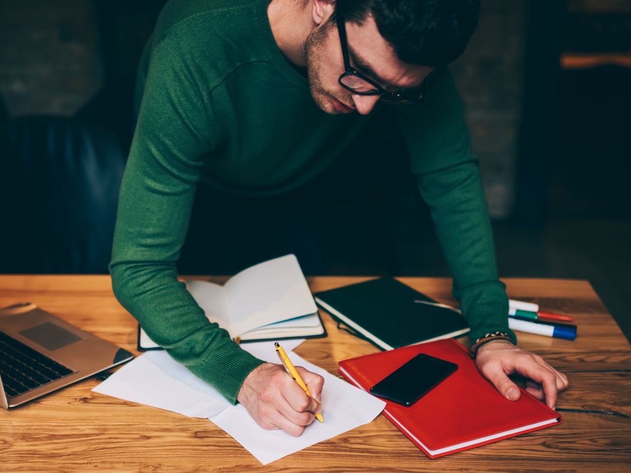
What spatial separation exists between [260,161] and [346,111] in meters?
0.27

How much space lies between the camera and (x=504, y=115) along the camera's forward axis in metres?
3.53

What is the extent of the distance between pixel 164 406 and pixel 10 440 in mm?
214

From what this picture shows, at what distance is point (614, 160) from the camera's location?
4712 millimetres

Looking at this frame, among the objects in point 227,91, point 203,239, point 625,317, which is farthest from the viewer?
point 625,317

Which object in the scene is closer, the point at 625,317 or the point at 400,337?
the point at 400,337

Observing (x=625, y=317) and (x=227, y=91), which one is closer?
(x=227, y=91)

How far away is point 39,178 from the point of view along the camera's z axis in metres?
1.59

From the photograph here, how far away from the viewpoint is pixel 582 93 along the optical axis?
4.73 meters

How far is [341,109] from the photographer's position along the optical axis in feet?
3.49

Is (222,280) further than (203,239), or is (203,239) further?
(203,239)

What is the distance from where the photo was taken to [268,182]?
1.42m

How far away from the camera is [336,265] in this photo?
3155 mm

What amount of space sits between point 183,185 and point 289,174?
0.41 metres

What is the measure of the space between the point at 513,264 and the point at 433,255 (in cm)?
41

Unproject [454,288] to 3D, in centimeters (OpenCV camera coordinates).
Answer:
(29, 11, 127)

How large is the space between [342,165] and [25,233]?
1.48 m

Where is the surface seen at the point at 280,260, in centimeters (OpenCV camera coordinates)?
(-7, 5, 128)

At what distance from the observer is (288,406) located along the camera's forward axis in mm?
866

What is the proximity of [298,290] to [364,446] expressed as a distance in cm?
40

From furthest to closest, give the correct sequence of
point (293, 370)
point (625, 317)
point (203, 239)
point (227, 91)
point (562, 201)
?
1. point (562, 201)
2. point (625, 317)
3. point (203, 239)
4. point (227, 91)
5. point (293, 370)

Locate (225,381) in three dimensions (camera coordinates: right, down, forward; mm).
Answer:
(-139, 224, 947)

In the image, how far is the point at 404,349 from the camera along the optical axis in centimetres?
107
